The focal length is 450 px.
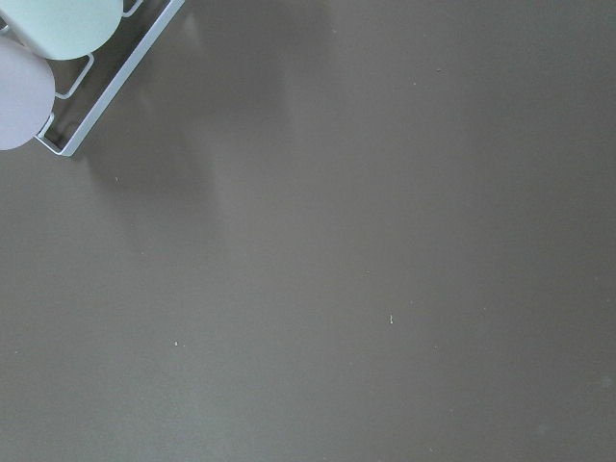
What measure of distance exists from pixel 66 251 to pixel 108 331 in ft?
0.261

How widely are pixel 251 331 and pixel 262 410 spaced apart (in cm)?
6.9

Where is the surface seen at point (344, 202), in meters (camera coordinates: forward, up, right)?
(0.371, 0.026, 0.030)

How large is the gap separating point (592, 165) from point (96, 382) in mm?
456

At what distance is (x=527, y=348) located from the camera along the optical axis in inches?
14.31

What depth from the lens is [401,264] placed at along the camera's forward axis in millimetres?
369

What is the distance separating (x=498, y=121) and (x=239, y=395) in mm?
313

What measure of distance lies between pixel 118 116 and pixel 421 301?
30.1cm

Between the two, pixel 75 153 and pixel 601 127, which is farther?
pixel 75 153

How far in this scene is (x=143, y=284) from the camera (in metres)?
0.390

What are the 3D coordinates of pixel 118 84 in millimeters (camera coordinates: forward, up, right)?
(381, 127, -161)

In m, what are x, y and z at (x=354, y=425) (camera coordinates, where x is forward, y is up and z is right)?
(0.379, -0.163, 0.039)

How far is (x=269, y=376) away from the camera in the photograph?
384mm

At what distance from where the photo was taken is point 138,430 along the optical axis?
397 millimetres

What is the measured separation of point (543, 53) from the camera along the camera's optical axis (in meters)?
0.352

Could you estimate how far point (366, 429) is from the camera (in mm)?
379

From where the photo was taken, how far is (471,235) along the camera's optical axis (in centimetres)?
36.3

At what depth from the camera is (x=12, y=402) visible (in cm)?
40.7

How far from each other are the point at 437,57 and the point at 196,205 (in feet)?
0.762

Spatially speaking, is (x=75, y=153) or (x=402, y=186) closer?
(x=402, y=186)
